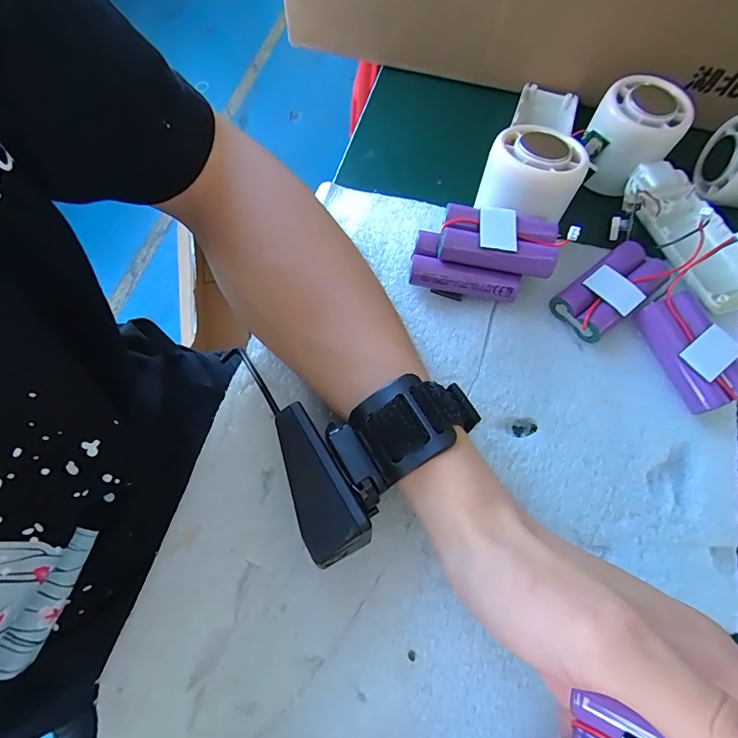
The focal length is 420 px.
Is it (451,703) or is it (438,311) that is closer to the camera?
(451,703)

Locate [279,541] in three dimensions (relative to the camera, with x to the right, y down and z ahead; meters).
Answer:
(-0.045, 0.086, 0.211)

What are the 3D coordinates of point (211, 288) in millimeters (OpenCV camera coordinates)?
(-417, -214, 1124)

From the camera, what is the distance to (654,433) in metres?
0.238

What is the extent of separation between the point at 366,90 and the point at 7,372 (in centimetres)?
135.5

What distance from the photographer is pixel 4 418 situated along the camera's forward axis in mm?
198

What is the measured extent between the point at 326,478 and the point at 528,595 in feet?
0.301

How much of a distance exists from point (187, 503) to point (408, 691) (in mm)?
136

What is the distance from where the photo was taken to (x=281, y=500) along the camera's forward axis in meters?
0.218

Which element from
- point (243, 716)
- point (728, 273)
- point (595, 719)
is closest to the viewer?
point (595, 719)

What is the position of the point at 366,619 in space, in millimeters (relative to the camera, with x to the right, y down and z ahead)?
(-1, 118, 200)

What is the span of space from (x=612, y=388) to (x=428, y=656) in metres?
0.174

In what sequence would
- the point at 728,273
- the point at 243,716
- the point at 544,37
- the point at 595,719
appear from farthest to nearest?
the point at 544,37 > the point at 728,273 > the point at 243,716 > the point at 595,719

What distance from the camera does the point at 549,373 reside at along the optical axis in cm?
24.9

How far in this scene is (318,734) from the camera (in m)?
0.181

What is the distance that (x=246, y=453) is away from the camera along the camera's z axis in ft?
0.747

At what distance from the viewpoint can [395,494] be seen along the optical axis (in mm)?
221

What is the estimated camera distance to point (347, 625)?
0.199 metres

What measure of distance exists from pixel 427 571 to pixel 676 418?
0.165 meters

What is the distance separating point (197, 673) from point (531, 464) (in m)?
0.187

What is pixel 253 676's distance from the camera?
18.7 cm

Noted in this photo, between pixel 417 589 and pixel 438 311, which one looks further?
pixel 438 311

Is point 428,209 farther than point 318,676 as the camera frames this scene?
Yes
